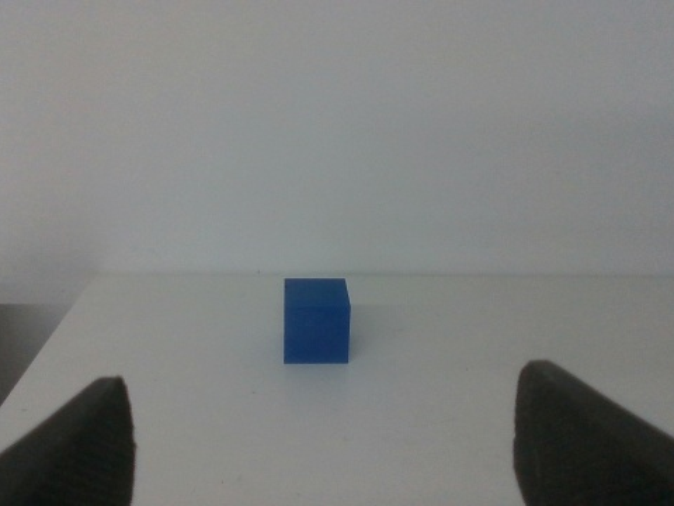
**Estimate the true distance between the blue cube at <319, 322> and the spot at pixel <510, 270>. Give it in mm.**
263 millimeters

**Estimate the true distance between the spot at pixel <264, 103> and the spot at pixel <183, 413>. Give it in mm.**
292 millimeters

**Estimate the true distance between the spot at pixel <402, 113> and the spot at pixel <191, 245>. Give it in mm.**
245 millimeters

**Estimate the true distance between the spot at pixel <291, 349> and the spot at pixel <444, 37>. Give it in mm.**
305 millimeters

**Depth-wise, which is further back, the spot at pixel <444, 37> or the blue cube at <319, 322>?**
The spot at pixel <444, 37>

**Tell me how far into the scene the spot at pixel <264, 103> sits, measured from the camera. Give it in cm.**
58.4 centimeters

